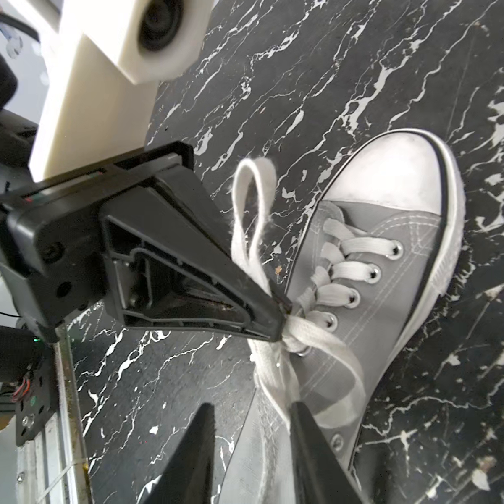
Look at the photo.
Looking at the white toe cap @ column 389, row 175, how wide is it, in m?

0.053 m

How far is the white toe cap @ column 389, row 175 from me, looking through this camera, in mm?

160 mm

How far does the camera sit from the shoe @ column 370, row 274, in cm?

14.3 cm

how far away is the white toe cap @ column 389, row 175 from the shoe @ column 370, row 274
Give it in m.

0.057 m

